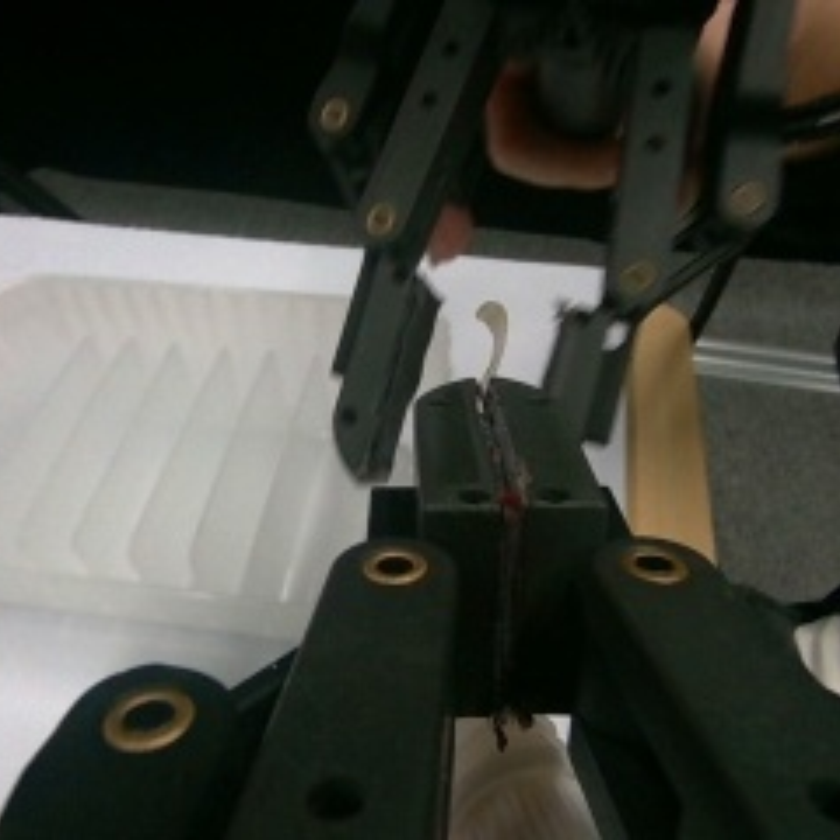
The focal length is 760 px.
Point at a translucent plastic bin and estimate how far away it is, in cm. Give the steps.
Location: (103, 463)
Edges: (104, 611), (133, 283)
Apparent span = sqrt((133 - 104)**2 + (611 - 283)**2) = 329 px
Actual span ~ 15.9 cm
Distance = focal length * actual span / apparent span = 760 * 15.9 / 329 = 36.7 cm
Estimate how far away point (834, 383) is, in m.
1.232
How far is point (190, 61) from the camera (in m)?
1.200
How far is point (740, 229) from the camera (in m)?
0.133
